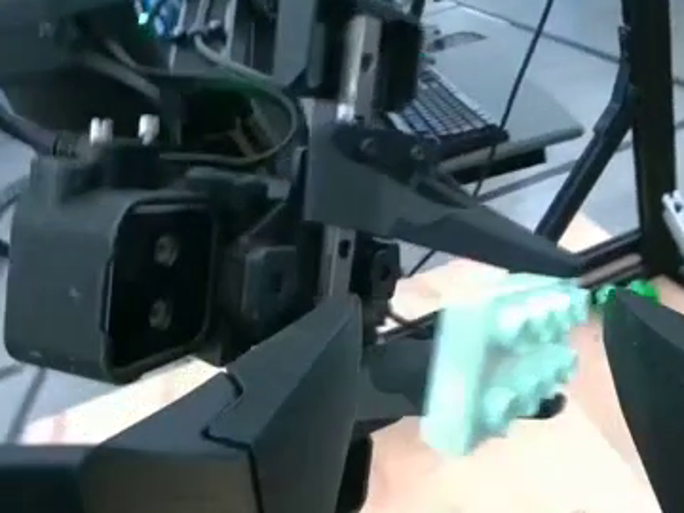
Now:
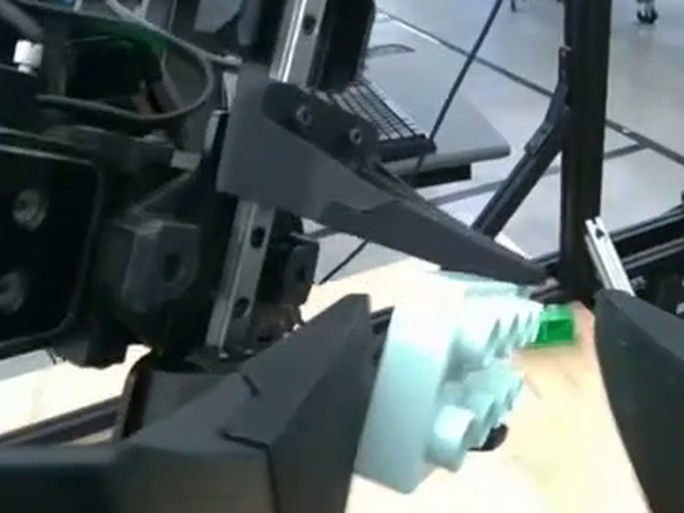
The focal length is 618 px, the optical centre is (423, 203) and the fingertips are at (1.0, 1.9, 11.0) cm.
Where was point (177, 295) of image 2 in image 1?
[284, 302]
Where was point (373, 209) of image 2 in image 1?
[433, 223]
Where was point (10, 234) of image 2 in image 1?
[155, 271]
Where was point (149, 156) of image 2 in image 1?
[249, 193]
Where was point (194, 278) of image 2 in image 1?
[297, 287]
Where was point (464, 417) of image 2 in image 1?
[506, 396]
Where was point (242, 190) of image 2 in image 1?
[324, 218]
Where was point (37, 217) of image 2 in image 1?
[172, 256]
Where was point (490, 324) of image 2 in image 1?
[520, 322]
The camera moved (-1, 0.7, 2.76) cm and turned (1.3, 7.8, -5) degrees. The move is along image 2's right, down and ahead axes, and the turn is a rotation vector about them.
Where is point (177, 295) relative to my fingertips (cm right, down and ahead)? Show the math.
In image 1: (284, 302)
Lens distortion: small
With the camera's turn undone = (284, 302) rotated by (-1.3, -7.8, 5) degrees = (182, 304)
Shift in y = 304 - 295 = 9 px, too small to triangulate
Estimated depth ≈ 15.8 cm
Right of the camera = (x - centre x) * depth / focal length = (177 - 423) * 15.8 / 618 = -6.3 cm
Down from the camera = (y - centre y) * depth / focal length = (295 - 203) * 15.8 / 618 = 2.4 cm
From the fingertips = (right, down, depth) - fingertips = (-6.3, 2.4, 15.8) - (1.0, 1.9, 11.0) = (-7.3, 0.5, 4.8) cm
Between the fingers? no
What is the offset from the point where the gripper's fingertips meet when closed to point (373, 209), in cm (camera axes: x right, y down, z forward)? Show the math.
In image 1: (433, 223)
Lens distortion: small
With the camera's turn undone = (433, 223) rotated by (-1.3, -7.8, 5) degrees = (346, 234)
Shift in x = 346 - 373 = -27 px
Pixels from centre = 346 - 423 = -77 px
Depth = (focal length * move right - pixels from centre * move ahead) / shift = (618 * (-1) - (-77) * 2.76) / (-27) = (-618 - (-212.52)) / (-27) = -405.48 / (-27) = 15.0 cm
Right of the camera = (x - centre x) * depth / focal length = (373 - 423) * 15.0 / 618 = -1.2 cm
Down from the camera = (y - centre y) * depth / focal length = (209 - 203) * 15.0 / 618 = 0.1 cm
From the fingertips = (right, down, depth) - fingertips = (-1.2, 0.1, 15.0) - (1.0, 1.9, 11.0) = (-2.2, -1.8, 4.0) cm
Between the fingers? no
